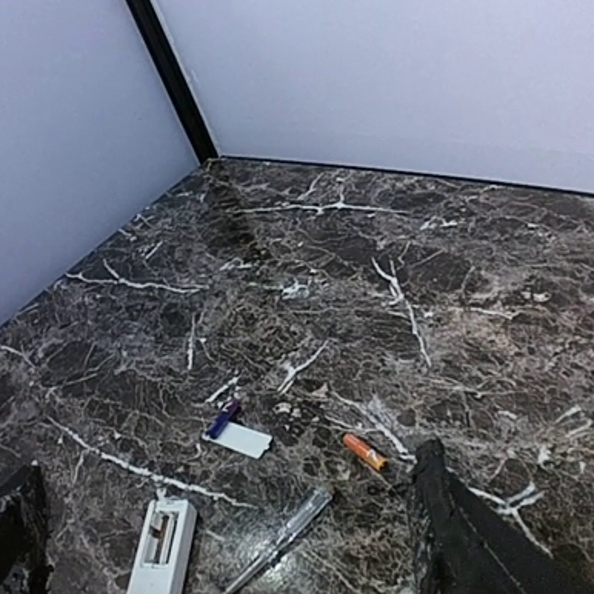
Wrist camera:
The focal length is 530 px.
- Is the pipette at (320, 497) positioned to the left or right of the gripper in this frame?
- Going by the photo, right.
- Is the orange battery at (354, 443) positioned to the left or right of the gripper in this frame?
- Going by the photo, right.
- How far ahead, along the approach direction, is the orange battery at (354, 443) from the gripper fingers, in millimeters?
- 204 millimeters in the pointing direction.
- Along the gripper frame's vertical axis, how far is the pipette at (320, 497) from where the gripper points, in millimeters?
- It's 242 millimeters down.
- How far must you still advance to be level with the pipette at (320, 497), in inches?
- Looks like 6.5 inches.
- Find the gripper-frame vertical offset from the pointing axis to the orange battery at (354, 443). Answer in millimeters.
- It's 225 millimeters down.
